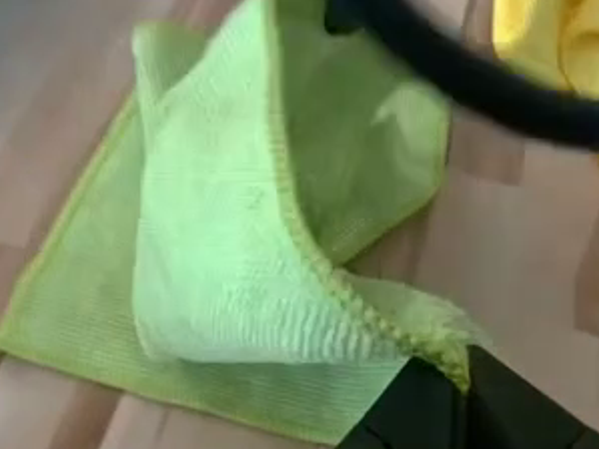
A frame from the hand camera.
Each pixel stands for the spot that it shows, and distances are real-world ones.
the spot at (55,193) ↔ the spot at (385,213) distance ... 13.4 centimeters.
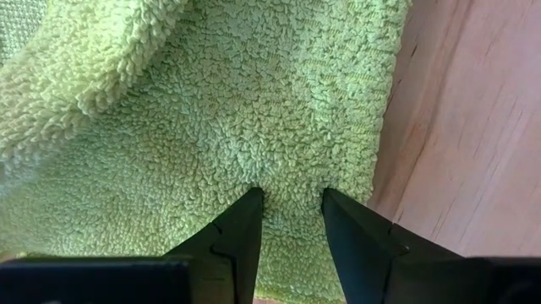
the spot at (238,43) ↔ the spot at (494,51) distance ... 8.2 centimeters.
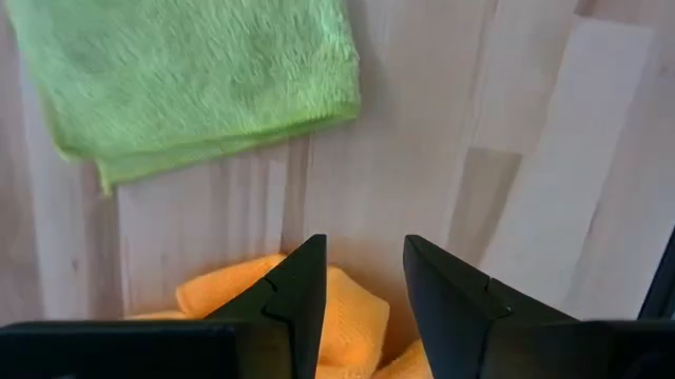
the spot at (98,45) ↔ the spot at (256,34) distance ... 7.5 centimeters.
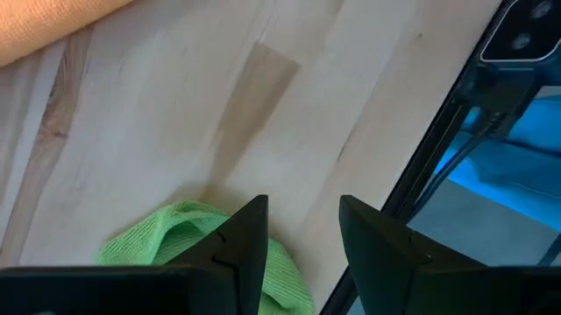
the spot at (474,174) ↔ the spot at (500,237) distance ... 6.7 centimeters.
